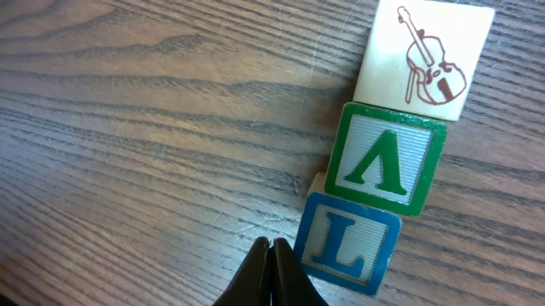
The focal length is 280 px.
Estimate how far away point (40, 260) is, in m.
0.176
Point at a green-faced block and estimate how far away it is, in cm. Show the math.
Pixel: (390, 140)
Edges: (334, 146), (434, 171)
Size in pixels = √((434 − 334)² + (171 − 146)²) = 103 px
True size ≈ 2.9 cm
Depth = focal length × true size / size in pixels = 280 × 2.9 / 103 = 7.9 cm
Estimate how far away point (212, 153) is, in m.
0.132
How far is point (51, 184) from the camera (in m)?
0.163
